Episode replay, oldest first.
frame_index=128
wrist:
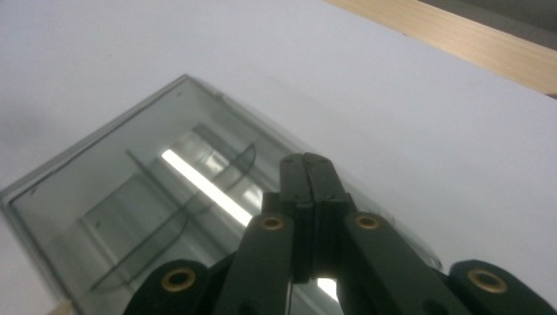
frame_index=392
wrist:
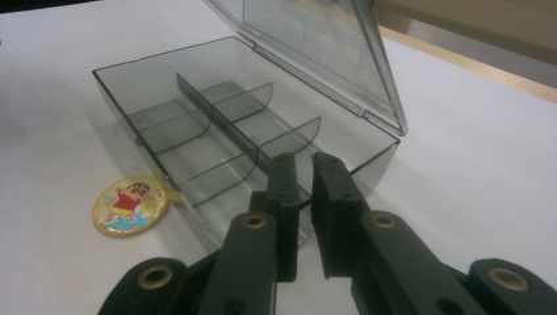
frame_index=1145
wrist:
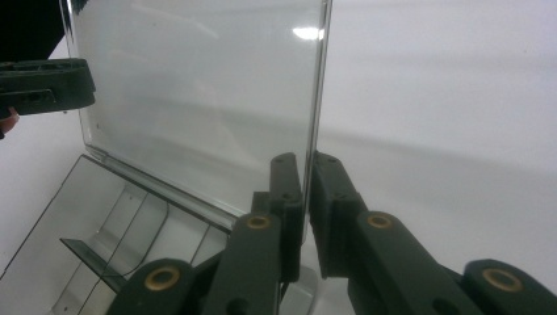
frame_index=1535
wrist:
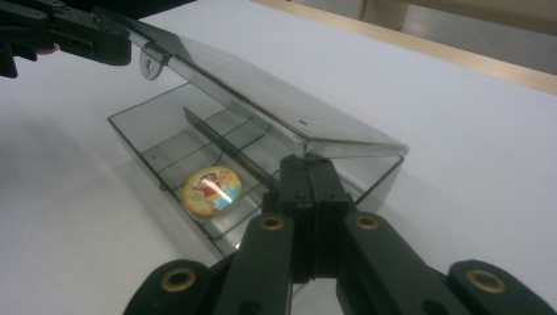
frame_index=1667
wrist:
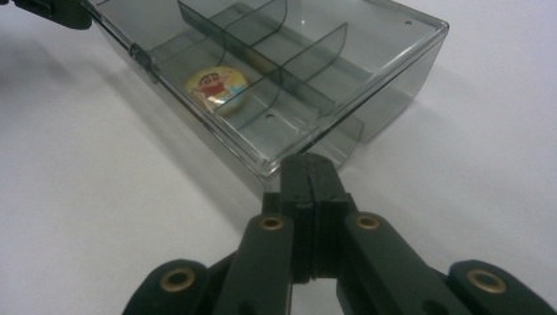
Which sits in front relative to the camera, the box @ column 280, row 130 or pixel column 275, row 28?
The box @ column 280, row 130
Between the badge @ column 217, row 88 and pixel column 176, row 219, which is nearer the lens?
Pixel column 176, row 219
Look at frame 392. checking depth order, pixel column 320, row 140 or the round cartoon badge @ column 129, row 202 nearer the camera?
The round cartoon badge @ column 129, row 202
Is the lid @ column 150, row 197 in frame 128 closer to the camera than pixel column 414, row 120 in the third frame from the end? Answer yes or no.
No
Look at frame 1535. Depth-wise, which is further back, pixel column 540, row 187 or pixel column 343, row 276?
Pixel column 540, row 187
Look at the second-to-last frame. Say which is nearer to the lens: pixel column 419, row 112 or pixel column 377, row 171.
Pixel column 377, row 171
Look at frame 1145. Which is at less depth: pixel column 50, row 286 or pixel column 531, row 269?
Pixel column 531, row 269
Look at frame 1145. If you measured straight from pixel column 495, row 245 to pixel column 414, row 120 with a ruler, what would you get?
75 millimetres
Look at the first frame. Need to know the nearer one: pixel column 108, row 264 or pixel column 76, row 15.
Pixel column 108, row 264
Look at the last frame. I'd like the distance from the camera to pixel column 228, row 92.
185 millimetres
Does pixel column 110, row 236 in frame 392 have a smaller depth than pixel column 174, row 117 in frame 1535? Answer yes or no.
Yes
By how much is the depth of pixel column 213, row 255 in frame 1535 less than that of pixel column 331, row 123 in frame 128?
38 millimetres
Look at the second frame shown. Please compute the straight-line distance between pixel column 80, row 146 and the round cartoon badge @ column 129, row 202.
80 millimetres
